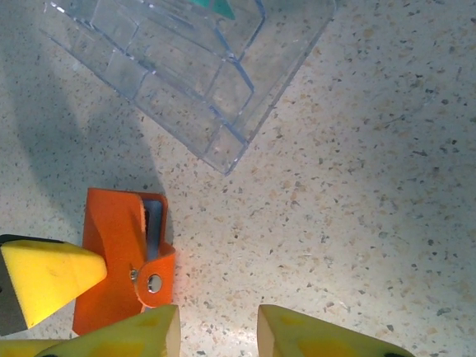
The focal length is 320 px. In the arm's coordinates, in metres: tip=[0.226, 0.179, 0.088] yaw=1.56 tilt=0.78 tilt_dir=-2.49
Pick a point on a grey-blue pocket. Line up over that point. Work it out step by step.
Grey-blue pocket: at (152, 224)
Spot straight below the gripper: (301, 287)
Gap right in the picture ~ -0.089 m
Gap up in the picture ~ 0.034 m
Picture right, in the arm's axes = (cos(yaw), sin(yaw)) = (cos(1.56), sin(1.56)) = (0.011, 1.000)
Picture up, in the arm's axes = (-sin(yaw), cos(yaw)) = (-1.000, 0.011)
Move = gap right * picture right + gap up * picture up = -0.089 * (0.011, 1.000) + 0.034 * (-1.000, 0.011) = (-0.035, -0.089) m
Goal = tip + move = (0.226, 0.179) + (-0.035, -0.089) = (0.191, 0.090) m
Distance to move = sqrt((-0.035)**2 + (-0.089)**2) = 0.096 m
Lined up before the move (within 0.02 m)? 0.096 >= 0.02, so no
